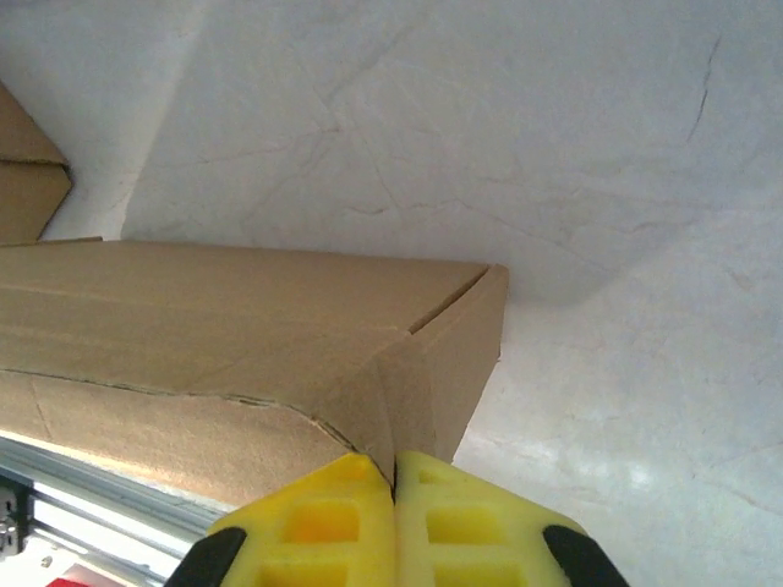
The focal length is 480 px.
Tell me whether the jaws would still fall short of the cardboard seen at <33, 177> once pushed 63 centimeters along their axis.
nope

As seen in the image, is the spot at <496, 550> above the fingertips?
nope

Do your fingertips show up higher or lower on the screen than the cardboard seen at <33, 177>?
lower

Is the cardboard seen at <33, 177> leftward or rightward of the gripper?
left

